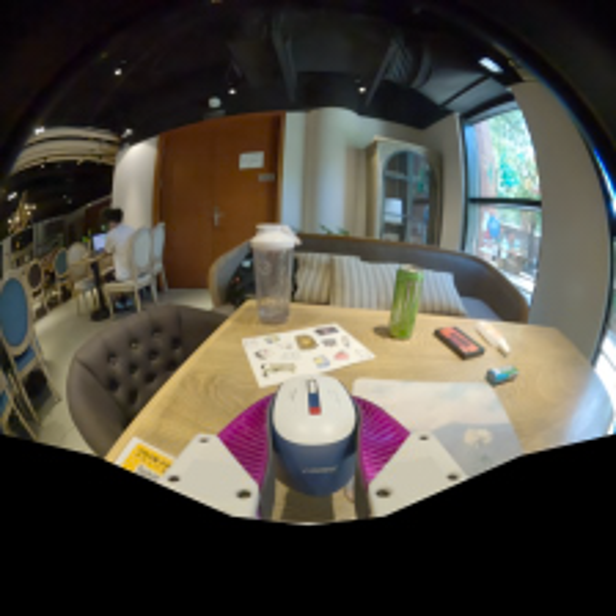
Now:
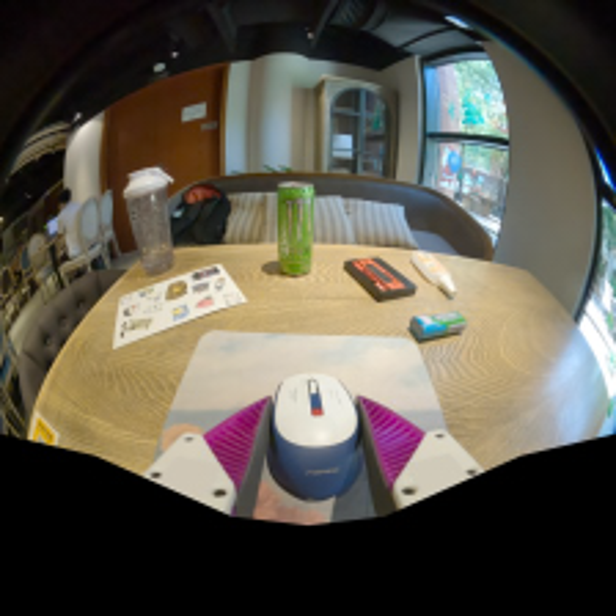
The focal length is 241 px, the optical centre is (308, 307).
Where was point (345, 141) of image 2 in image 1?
[395, 206]
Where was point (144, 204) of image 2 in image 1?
[275, 259]
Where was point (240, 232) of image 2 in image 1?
[309, 291]
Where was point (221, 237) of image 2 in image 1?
[293, 294]
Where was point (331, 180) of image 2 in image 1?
[390, 248]
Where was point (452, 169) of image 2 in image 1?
[491, 233]
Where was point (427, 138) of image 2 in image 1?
[469, 203]
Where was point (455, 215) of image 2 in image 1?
[496, 282]
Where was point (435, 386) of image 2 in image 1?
[505, 410]
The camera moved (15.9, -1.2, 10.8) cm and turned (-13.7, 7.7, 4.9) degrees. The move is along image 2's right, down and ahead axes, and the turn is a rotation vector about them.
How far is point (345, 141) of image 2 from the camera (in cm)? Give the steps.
Match in image 1: (395, 206)
Lens distortion: too large to triangulate
Estimated depth ≈ 205.7 cm
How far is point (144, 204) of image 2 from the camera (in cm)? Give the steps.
Match in image 1: (275, 259)
Lens distortion: too large to triangulate
Estimated depth ≈ 33.2 cm
